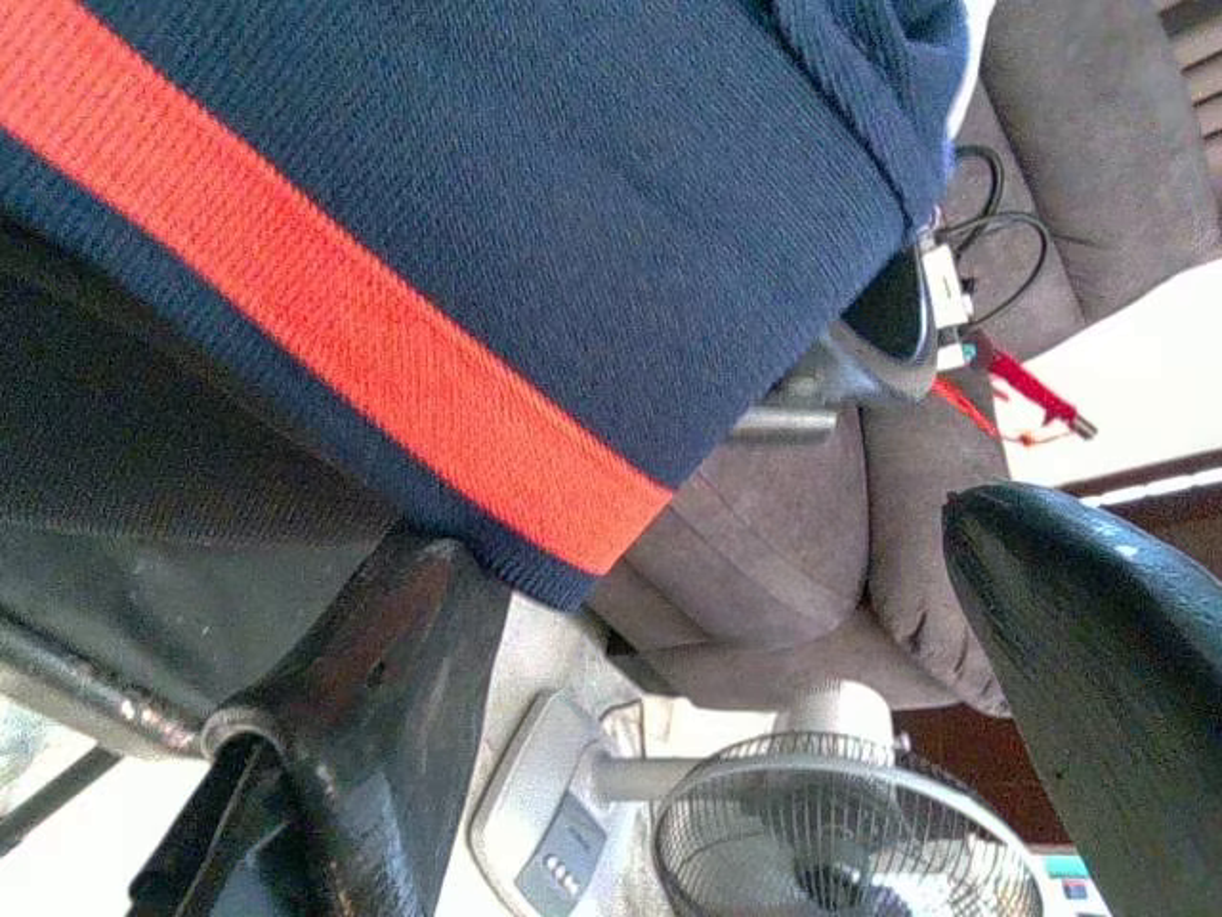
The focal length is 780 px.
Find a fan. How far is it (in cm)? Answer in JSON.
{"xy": [821, 841], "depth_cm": 67.4}
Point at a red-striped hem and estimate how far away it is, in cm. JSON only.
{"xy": [384, 365], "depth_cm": 8.0}
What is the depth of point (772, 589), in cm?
83.9
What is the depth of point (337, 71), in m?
0.07
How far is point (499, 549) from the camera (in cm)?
9.1
